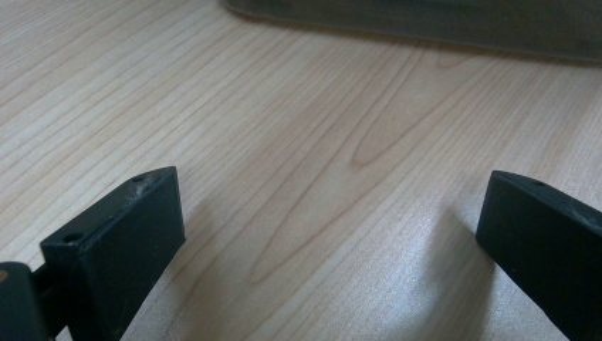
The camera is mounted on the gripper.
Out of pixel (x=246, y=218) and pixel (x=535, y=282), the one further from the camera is pixel (x=246, y=218).
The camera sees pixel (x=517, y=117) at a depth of 11.7 cm.
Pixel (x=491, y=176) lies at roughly 8.1 cm from the camera.
